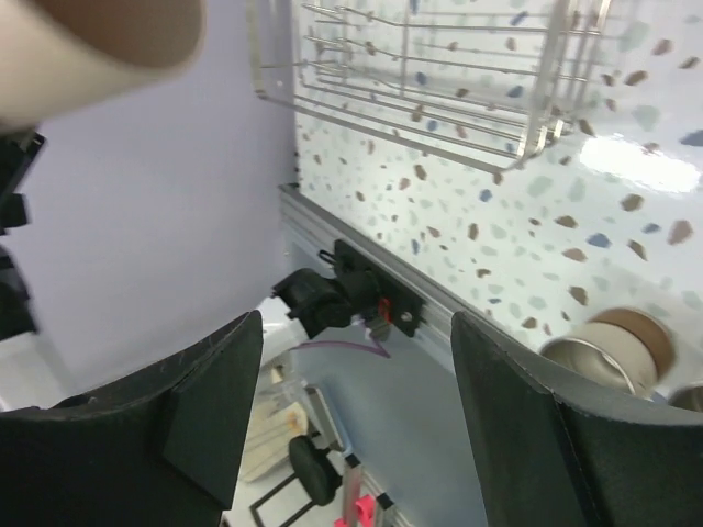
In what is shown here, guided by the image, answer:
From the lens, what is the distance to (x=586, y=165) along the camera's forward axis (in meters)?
0.353

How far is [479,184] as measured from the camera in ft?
1.470

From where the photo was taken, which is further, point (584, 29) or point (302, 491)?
point (302, 491)

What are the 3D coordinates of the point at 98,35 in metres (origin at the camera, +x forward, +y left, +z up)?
(0.165, 0.101, 0.091)

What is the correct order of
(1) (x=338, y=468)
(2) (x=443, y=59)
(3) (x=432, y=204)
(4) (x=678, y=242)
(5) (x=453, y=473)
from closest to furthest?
(4) (x=678, y=242)
(2) (x=443, y=59)
(3) (x=432, y=204)
(5) (x=453, y=473)
(1) (x=338, y=468)

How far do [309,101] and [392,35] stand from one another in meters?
0.205

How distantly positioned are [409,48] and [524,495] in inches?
18.79

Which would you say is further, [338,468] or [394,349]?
[338,468]

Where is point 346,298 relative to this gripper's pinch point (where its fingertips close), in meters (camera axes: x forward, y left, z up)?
(0.456, 0.018, -0.021)

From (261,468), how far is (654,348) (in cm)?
238.1

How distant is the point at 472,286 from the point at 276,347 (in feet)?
0.838

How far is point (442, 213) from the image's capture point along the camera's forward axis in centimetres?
50.5

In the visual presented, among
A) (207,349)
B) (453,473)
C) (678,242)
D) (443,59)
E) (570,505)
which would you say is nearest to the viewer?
(570,505)

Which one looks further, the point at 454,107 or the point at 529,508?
the point at 454,107

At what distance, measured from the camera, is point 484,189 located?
0.443m

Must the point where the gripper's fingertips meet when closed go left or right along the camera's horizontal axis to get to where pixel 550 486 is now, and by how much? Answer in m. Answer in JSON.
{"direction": "right", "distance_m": 0.034}

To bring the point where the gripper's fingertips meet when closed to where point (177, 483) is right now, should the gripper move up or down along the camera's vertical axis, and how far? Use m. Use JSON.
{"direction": "down", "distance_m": 0.022}

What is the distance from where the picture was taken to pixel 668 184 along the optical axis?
1.017 ft

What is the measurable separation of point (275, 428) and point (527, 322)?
88.63 inches

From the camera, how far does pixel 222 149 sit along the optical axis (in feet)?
2.352

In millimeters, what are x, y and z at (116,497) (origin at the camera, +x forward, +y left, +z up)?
(64, 36, -34)

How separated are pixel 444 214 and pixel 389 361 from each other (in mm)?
294

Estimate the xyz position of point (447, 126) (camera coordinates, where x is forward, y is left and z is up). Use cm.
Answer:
(45.7, -9.3, 15.2)

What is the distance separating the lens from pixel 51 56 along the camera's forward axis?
132 mm

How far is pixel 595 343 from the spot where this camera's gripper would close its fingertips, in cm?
23.9

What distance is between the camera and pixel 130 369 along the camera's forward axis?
2.645 ft

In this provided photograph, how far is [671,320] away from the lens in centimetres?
33.6
